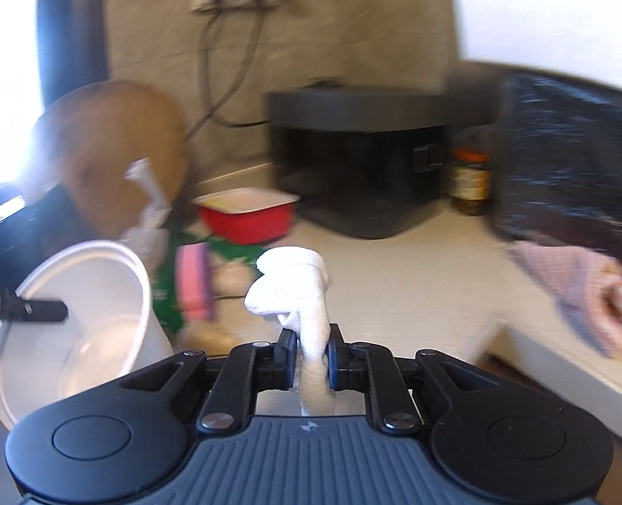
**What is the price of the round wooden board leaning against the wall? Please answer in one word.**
Unknown

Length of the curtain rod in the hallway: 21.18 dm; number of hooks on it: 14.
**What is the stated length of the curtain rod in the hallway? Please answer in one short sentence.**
The stated length of the curtain rod is 21.18 dm.

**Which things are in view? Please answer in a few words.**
Gripper, white cloth-like item, white tub, red container, wooden board, black appliance, jar, pink cloth.

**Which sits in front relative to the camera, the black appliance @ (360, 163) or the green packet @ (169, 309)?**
the green packet

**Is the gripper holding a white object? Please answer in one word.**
Yes

